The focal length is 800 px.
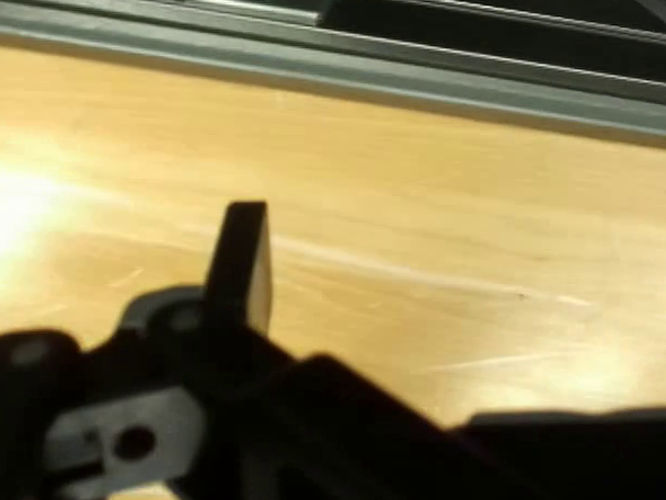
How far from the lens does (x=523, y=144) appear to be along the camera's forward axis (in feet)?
1.168

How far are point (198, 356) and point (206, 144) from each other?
0.855 feet

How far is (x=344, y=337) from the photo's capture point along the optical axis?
0.397 metres

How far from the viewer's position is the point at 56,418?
10.0cm

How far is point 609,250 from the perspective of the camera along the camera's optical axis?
0.378 metres

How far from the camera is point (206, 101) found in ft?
1.146

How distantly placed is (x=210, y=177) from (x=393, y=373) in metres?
0.134

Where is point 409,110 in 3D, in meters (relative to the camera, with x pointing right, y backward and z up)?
(0.034, -0.357, 0.063)

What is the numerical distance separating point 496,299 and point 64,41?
23.1 cm

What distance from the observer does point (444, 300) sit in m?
0.387

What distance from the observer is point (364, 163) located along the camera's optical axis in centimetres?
36.3

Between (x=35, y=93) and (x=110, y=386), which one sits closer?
(x=110, y=386)

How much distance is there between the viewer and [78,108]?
13.84 inches

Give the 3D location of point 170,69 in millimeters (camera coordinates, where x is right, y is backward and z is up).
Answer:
(-71, -352, 79)

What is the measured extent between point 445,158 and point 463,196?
21 mm

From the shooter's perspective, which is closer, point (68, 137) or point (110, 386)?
point (110, 386)

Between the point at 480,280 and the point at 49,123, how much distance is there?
208 mm

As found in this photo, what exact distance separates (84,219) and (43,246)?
25mm

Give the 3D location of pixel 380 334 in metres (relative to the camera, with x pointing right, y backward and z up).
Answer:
(0.024, -0.396, -0.041)

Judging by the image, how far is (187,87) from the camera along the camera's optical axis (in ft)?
1.140
